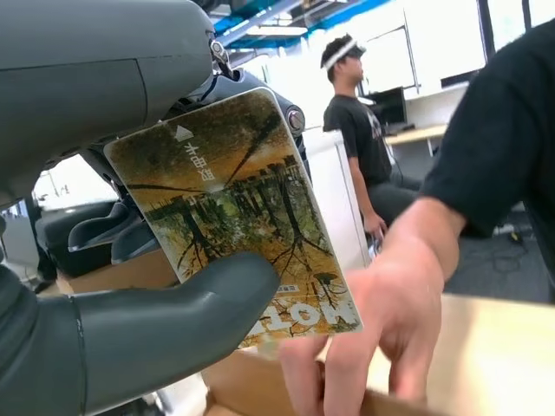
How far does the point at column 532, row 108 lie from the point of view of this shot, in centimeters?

It's roughly 46.8 cm from the lens.

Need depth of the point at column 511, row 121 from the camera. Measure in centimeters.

46.9 cm.

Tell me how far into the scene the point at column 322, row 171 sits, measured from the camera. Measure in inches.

About 19.3 in.

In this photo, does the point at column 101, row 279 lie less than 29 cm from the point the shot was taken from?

no

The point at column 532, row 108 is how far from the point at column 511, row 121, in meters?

I'd say 0.030 m.

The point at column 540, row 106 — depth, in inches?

18.4 in or so.

